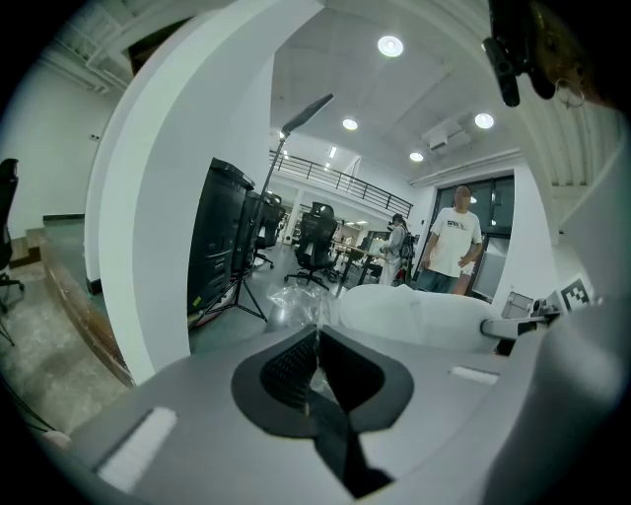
How do pixel (389,186) and pixel (428,262) compare, which is closer to the camera?
Pixel (428,262).
40 cm — is pixel (206,213) closer than that to the camera?
No.
Tell me: pixel (234,291) or pixel (282,272), which is nearer the camera?
Pixel (234,291).
What depth would a depth sensor at the camera report for pixel (293,272)?
Approx. 253 cm.
What's the range from the camera to pixel (259,248)?
Approx. 216 cm.
What is the Euclidean distance between pixel (282,272) and pixel (259,248)?
Approx. 53 cm.
